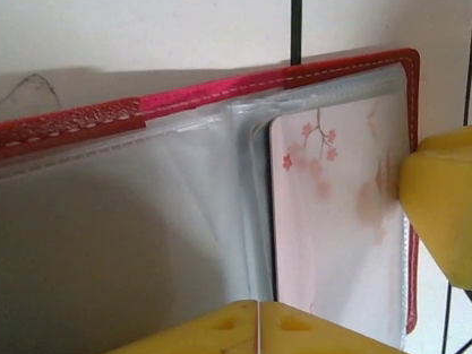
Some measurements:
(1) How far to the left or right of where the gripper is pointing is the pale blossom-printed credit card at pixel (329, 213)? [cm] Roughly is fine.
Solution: 2 cm right.
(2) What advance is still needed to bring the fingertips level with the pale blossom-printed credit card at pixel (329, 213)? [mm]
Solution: Close to 31 mm.
